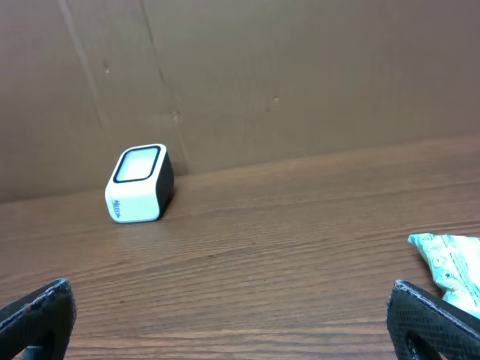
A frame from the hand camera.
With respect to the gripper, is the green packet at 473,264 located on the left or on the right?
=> Right!
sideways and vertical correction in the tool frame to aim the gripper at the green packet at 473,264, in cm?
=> 20.2 centimetres right; 10.4 centimetres down.
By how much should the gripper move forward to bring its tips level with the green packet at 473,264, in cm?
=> About 14.3 centimetres.
